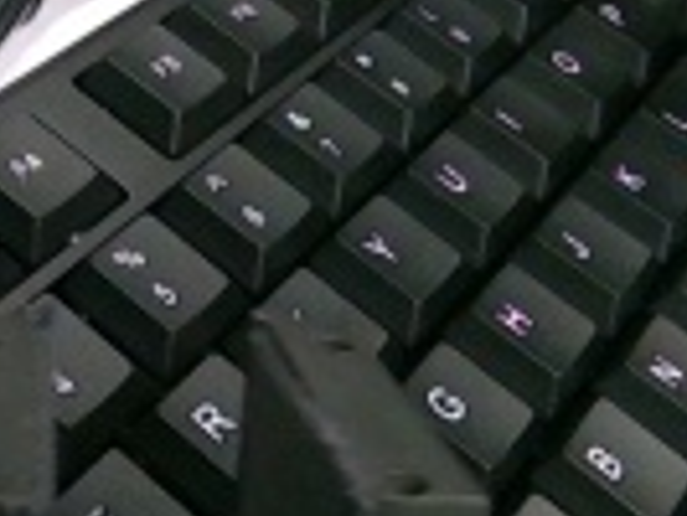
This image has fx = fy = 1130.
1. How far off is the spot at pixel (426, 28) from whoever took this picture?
About 7.4 in.
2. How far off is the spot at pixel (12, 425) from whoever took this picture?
About 3.1 in.
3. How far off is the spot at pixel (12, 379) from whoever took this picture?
About 3.3 in.
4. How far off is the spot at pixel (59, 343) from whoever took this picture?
About 5.0 in.
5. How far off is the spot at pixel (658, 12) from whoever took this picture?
About 8.4 in.
